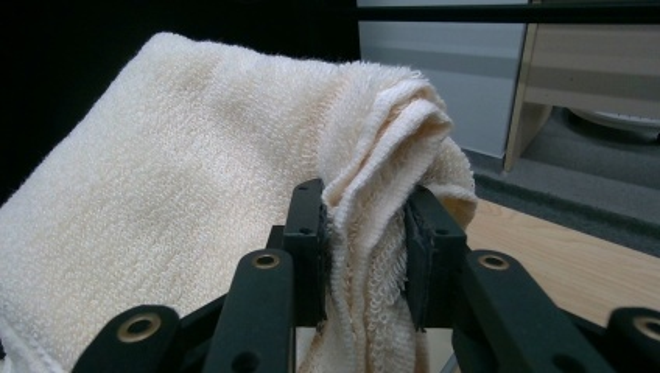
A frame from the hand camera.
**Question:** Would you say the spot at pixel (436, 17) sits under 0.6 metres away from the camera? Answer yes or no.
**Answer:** No.

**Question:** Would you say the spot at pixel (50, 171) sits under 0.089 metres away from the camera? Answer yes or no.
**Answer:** No.

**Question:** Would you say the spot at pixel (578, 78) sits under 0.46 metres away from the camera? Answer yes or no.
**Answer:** No.

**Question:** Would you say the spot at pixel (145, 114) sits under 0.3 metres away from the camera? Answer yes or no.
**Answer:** Yes.

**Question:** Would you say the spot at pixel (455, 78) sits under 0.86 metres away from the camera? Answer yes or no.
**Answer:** No.

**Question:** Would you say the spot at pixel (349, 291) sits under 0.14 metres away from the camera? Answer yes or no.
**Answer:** Yes.

